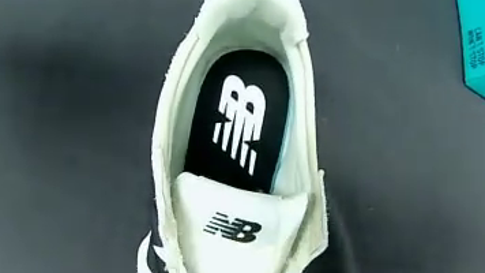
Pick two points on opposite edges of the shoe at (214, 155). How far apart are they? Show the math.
Actual size ≈ 8.0 cm
Endpoints: (151, 160), (315, 148)
Size in pixels = sqrt((315 - 151)^2 + (160 - 148)^2) = 164 px
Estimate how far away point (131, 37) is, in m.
0.205
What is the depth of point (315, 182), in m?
0.132
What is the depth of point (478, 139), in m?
0.243
